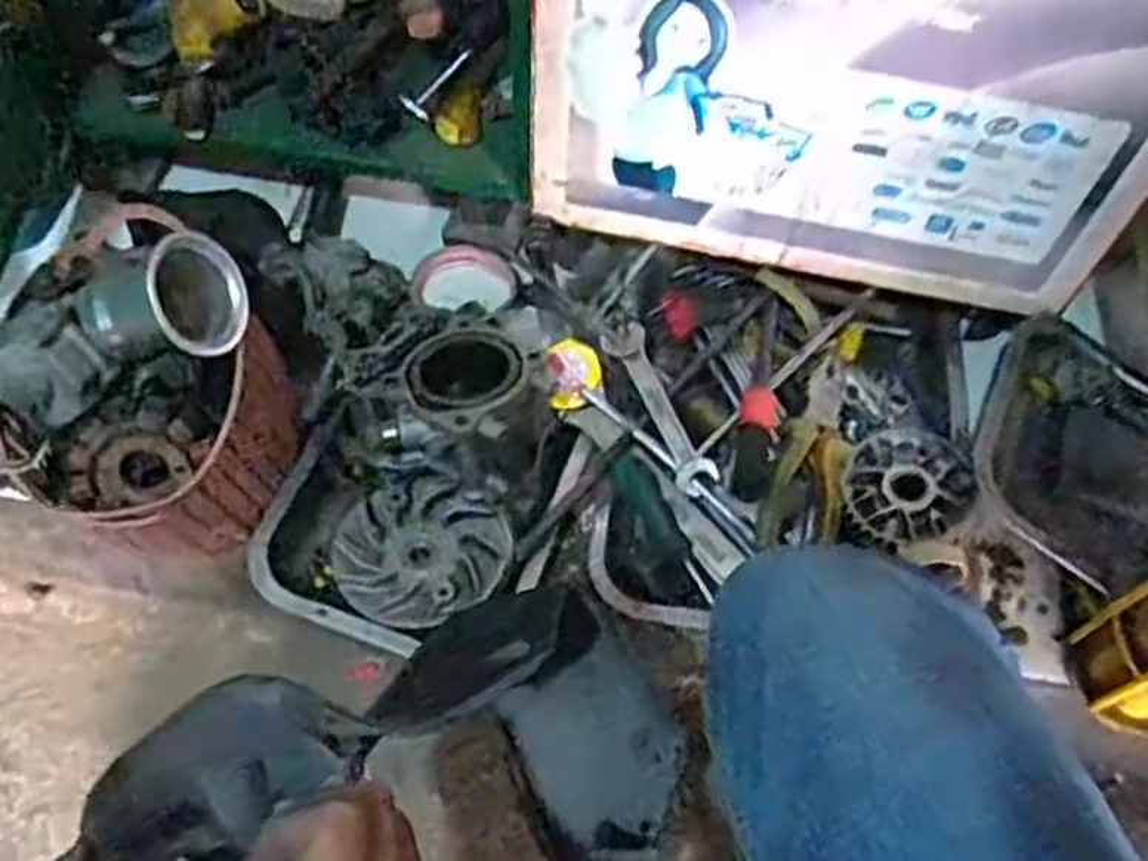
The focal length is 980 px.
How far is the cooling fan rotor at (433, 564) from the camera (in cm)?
64.5
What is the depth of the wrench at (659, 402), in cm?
69.8
